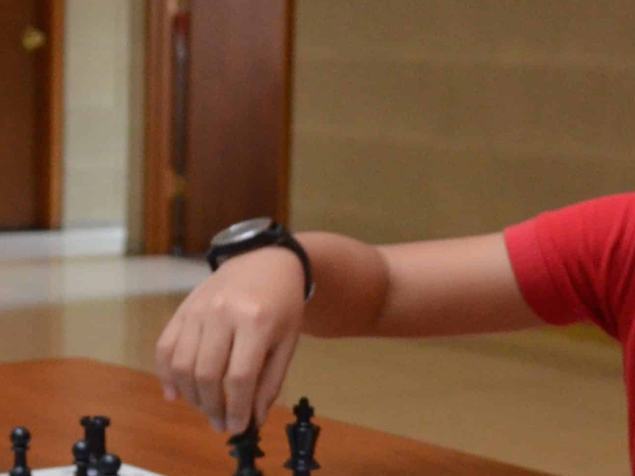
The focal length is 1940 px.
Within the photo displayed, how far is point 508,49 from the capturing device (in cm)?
646

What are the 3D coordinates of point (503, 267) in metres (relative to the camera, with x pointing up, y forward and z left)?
(-0.03, 1.95, -0.18)

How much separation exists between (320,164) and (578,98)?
1.35 metres

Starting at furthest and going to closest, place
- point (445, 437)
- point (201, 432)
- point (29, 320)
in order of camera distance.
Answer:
point (29, 320), point (445, 437), point (201, 432)

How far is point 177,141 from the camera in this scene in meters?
7.91

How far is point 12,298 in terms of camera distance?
21.7ft

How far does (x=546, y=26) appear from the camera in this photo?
20.7 feet

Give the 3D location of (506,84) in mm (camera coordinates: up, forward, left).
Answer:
(495, 6460, -602)

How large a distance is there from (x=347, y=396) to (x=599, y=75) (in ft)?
5.35

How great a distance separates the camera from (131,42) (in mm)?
7942

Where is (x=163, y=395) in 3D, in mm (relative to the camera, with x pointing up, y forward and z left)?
(-153, 1894, 150)

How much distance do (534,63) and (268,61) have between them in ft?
6.12

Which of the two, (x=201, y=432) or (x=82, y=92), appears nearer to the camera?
(x=201, y=432)

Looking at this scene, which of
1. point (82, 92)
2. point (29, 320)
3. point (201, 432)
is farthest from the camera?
point (82, 92)

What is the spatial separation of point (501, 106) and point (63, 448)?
486 cm

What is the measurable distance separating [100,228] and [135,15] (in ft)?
4.00

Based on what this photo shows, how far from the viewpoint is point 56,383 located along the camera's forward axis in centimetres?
204

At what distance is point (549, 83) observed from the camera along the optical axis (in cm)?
629

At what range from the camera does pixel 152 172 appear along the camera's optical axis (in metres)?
7.91

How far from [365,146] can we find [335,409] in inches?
94.5

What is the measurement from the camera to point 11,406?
1.92m

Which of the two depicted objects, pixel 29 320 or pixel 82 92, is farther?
pixel 82 92

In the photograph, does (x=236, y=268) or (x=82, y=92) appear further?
(x=82, y=92)
